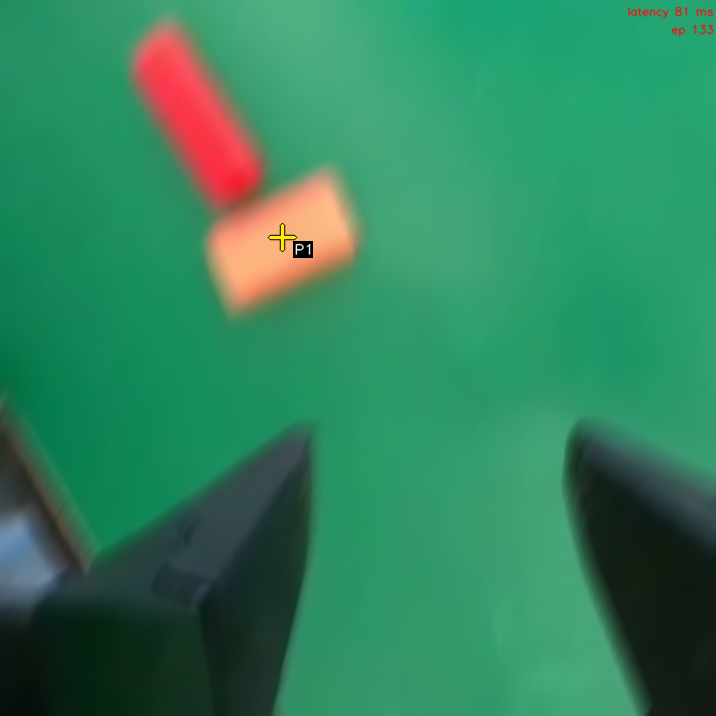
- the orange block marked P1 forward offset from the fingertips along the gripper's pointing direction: 0.20 meters
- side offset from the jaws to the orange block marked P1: left by 0.06 meters
